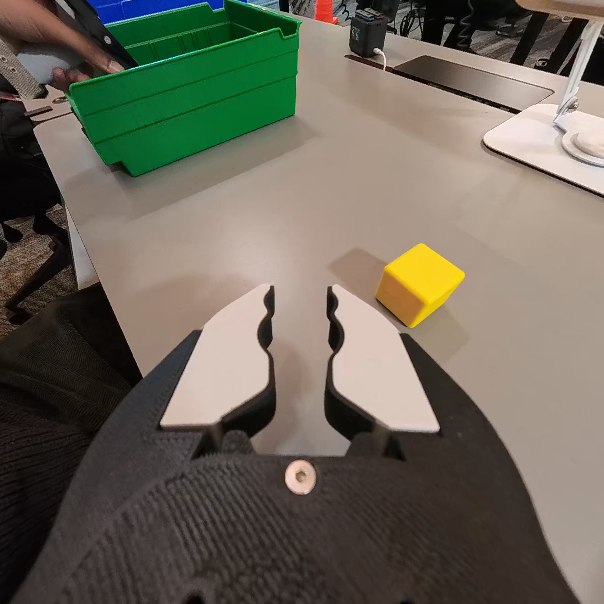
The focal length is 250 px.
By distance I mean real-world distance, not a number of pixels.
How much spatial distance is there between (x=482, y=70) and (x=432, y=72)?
0.09m

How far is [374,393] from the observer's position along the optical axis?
0.07m

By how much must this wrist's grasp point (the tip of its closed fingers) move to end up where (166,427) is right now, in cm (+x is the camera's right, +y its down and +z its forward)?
(-3.3, 3.8, -8.3)

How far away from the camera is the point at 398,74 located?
0.49m

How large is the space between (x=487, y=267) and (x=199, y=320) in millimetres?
264

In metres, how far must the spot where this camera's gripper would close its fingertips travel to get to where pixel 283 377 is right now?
0.08

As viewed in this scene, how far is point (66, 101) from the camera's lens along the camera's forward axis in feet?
1.60

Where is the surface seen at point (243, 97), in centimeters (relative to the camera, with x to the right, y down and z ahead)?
(-7.8, -27.6, 34.2)

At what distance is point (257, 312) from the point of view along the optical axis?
105mm

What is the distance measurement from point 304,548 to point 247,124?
17.88 inches

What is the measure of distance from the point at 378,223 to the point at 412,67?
17.62 inches

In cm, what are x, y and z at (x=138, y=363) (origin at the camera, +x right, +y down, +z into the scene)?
(-12.9, 4.9, 20.0)

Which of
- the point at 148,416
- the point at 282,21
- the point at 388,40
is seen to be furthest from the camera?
the point at 388,40

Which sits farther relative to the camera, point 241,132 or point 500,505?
point 241,132

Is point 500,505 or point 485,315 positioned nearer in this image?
point 500,505

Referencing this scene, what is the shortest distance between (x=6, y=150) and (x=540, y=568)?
0.96 metres

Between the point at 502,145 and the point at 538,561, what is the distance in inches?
17.17

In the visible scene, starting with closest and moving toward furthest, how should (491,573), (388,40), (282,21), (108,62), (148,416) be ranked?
1. (491,573)
2. (148,416)
3. (108,62)
4. (282,21)
5. (388,40)

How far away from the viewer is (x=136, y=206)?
1.002 feet

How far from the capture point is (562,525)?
13.9 cm

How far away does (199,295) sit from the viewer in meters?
0.23

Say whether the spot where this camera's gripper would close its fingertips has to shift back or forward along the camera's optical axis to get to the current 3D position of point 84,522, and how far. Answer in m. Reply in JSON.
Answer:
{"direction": "back", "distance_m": 0.099}

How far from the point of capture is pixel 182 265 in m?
0.25

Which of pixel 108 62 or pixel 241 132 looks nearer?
pixel 108 62

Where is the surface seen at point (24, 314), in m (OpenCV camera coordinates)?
(-1.144, 0.052, 1.043)

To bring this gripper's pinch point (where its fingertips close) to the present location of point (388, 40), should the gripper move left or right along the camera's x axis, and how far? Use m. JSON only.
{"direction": "right", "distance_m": 0.198}

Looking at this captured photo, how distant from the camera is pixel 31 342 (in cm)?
28.9
